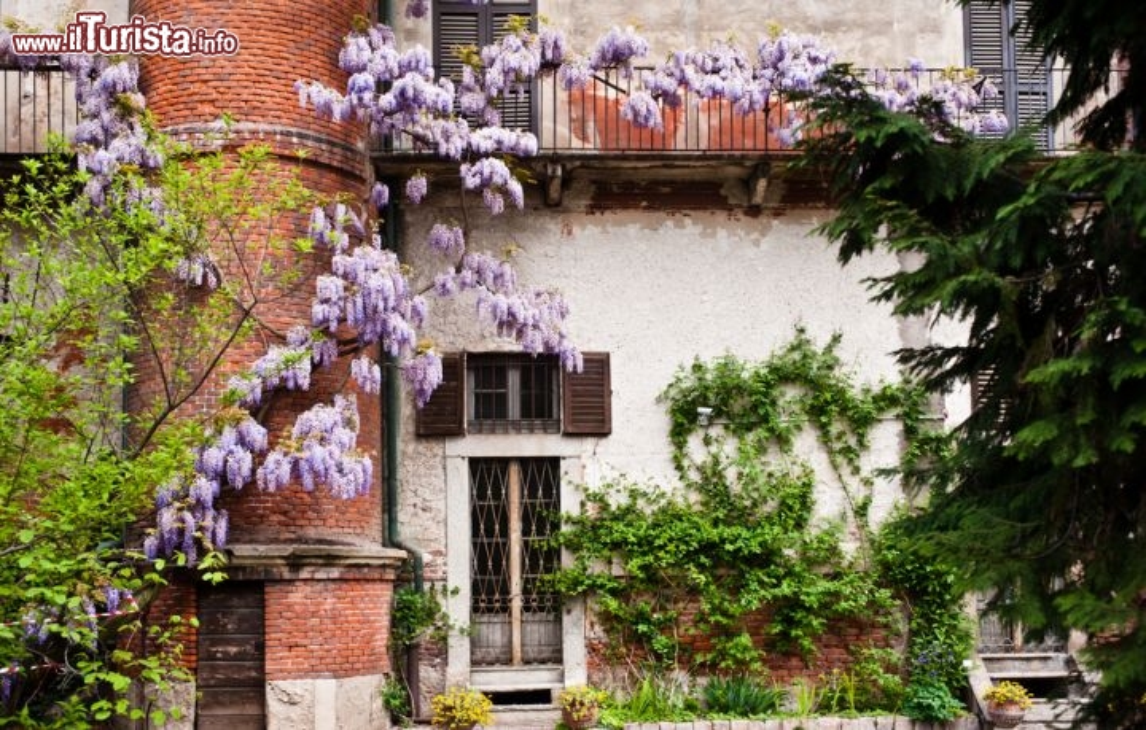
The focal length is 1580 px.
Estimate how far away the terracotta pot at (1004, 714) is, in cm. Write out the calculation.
Endpoints: (986, 711), (1026, 711)
True size ≈ 34.5 cm
Size in pixels = 1026 - 986 = 40 px
Distance from the camera = focal length * true size / size in pixels = 1580 * 34.5 / 40 = 1362.8 cm
